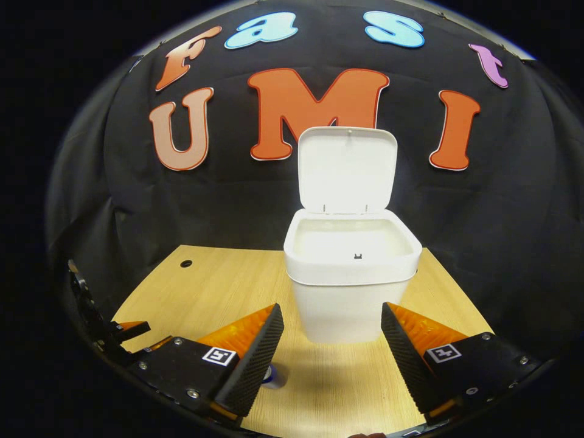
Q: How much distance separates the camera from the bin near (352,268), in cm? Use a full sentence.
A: From the viewpoint of this photo, the bin near (352,268) is 22 centimeters away.
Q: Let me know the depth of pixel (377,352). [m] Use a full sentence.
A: Along the camera's viewing axis, pixel (377,352) is 0.30 meters out.
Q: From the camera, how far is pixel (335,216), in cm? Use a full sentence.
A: Pixel (335,216) sits 40 centimeters from the camera.
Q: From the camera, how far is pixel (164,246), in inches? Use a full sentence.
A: Measured from the camera, pixel (164,246) is 31 inches away.
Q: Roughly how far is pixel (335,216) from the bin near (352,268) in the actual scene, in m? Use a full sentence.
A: The distance separating pixel (335,216) and the bin near (352,268) is roughly 0.19 meters.
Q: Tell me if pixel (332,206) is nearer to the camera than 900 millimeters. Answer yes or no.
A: yes
